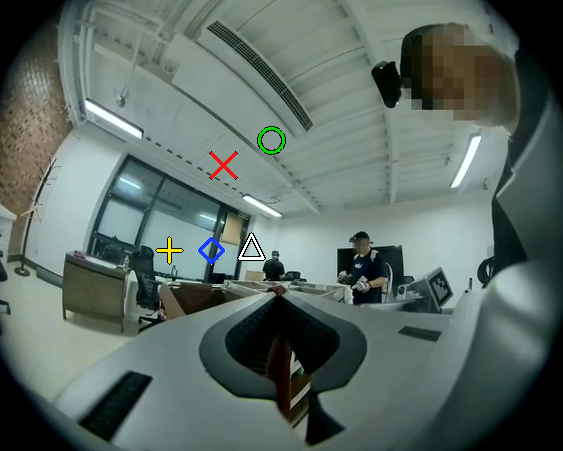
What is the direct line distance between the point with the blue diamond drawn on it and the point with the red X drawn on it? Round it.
2.2 m
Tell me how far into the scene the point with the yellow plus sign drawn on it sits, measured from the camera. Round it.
2.5 m
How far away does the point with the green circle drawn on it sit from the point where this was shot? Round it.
1.5 m
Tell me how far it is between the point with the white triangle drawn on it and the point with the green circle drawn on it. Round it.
3.1 m
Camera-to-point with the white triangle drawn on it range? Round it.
4.0 m
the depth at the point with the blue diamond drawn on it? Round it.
3.3 m
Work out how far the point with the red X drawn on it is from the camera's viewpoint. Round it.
2.6 m
